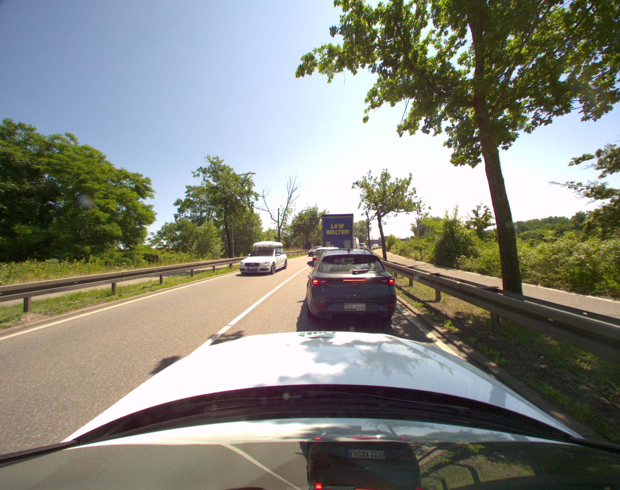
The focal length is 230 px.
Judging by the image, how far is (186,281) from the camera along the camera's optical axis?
962 cm

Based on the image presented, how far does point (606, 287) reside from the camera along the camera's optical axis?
18.0 ft

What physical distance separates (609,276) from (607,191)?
790 cm

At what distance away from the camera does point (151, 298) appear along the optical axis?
22.4 ft

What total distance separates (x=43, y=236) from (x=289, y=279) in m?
17.3

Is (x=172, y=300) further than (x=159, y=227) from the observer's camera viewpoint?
No

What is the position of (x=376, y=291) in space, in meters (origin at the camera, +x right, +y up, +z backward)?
(1.05, -0.80, -3.92)

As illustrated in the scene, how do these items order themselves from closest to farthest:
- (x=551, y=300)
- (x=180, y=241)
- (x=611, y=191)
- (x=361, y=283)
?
(x=361, y=283)
(x=551, y=300)
(x=611, y=191)
(x=180, y=241)

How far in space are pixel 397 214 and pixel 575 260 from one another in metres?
10.4

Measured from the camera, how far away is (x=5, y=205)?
15.7 m

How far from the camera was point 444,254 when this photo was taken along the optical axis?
42.4 ft

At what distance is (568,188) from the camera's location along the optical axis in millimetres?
11347

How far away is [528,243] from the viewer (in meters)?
9.42

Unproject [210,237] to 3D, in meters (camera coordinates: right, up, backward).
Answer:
(-11.24, 0.68, -25.21)

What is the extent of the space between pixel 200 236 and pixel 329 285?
25.6 m

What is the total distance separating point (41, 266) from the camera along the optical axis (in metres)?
14.0

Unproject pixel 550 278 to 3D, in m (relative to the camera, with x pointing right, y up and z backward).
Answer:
(6.88, -1.01, -6.74)

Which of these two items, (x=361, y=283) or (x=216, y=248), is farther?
(x=216, y=248)

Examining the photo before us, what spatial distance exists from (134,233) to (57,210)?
5193 millimetres

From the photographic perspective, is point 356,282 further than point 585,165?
No

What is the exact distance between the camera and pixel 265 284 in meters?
9.12

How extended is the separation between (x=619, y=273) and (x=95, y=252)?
26743mm

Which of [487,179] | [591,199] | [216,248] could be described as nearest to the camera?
[487,179]
